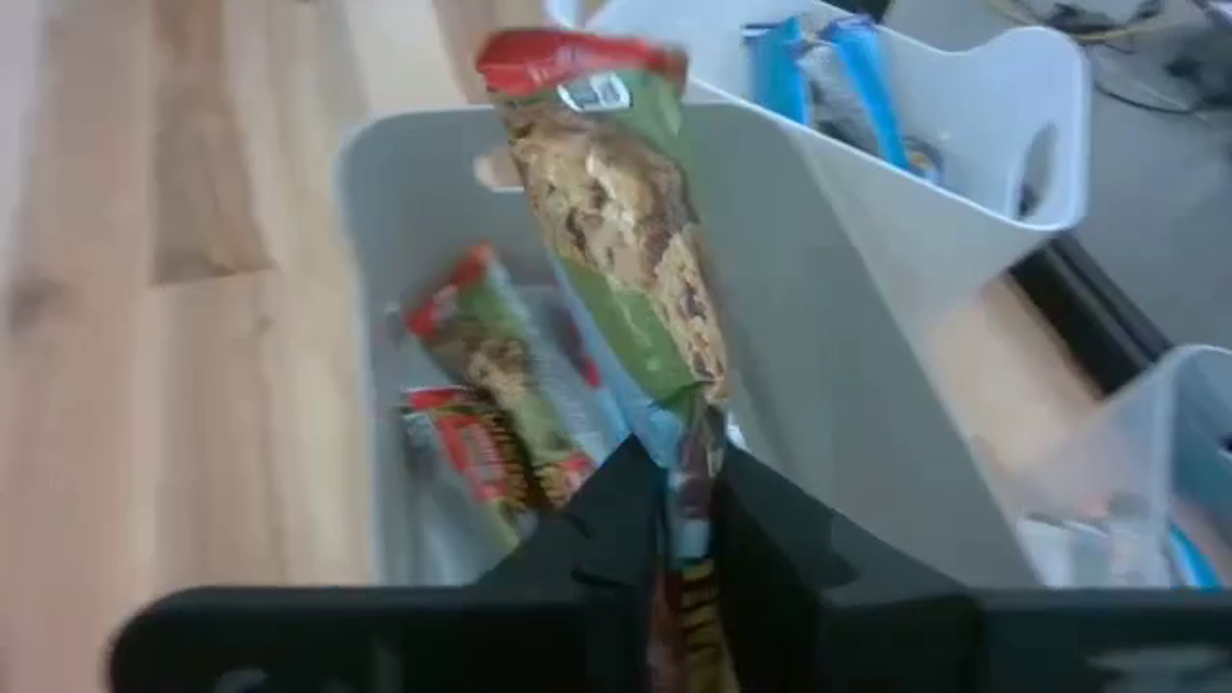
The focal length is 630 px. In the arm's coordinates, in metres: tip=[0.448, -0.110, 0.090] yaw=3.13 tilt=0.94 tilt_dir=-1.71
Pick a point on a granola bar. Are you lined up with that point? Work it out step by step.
Granola bar: at (616, 231)
Where the gripper would land if it went straight down: (679, 455)
Offset right in the image ≈ -0.017 m
Offset up in the image ≈ 0.021 m
Image right, in the arm's axes = (cos(yaw), sin(yaw)) = (cos(3.13), sin(3.13)) = (-1.000, 0.012)
Image up, in the arm's axes = (-sin(yaw), cos(yaw)) = (-0.012, -1.000)
Move = offset right · image right + offset up · image up = -0.017 · (-1.000, 0.012) + 0.021 · (-0.012, -1.000) = (0.017, -0.021) m
Target = tip + move = (0.448, -0.110) + (0.017, -0.021) = (0.465, -0.131) m
Length of the move = √(0.017² + (-0.021)²) = 0.027 m
Lined up (within 0.02 m)? 0.027 ≥ 0.02, so no
